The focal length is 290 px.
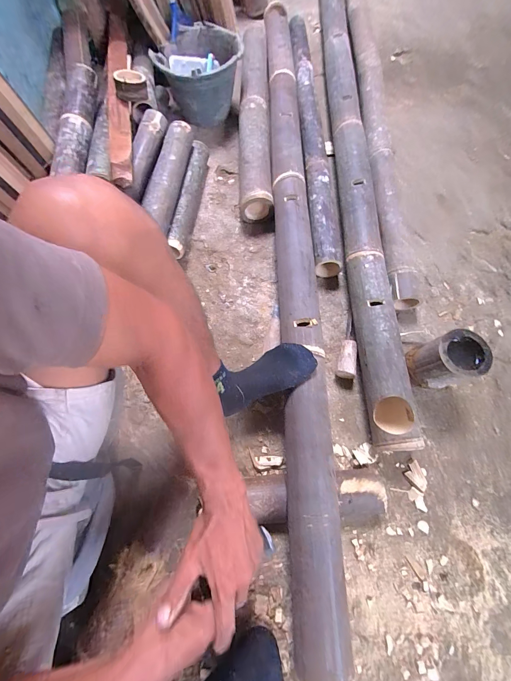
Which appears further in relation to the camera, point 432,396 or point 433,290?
point 433,290

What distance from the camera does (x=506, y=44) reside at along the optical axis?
1.042 meters

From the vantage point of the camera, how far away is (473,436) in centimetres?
61.9

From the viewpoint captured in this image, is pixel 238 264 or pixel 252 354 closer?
pixel 252 354

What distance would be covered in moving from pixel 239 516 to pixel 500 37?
5.644ft

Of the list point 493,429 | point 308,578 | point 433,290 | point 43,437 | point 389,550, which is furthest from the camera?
point 433,290

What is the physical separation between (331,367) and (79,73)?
3.071 feet

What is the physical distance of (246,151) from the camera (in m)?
0.802

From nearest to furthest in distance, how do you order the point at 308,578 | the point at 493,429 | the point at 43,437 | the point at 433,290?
the point at 43,437 → the point at 308,578 → the point at 493,429 → the point at 433,290

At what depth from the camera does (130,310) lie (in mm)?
280

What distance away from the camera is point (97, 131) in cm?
73.0

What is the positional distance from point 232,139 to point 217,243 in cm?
41.4

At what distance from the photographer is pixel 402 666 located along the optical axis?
494mm

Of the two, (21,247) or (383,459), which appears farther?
(383,459)

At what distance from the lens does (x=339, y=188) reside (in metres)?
0.795

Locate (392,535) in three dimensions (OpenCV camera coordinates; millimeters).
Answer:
(260, 369, 556)

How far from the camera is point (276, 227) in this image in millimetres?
721

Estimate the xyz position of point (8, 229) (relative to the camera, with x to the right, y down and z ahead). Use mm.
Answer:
(-151, -68, 181)

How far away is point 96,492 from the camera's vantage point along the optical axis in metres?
0.497

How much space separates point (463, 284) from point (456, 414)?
13.54 inches

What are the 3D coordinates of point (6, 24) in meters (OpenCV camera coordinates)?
(-0.602, -0.763, 0.710)

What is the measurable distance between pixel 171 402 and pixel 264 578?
42.7cm

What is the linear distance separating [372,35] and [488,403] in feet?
4.115
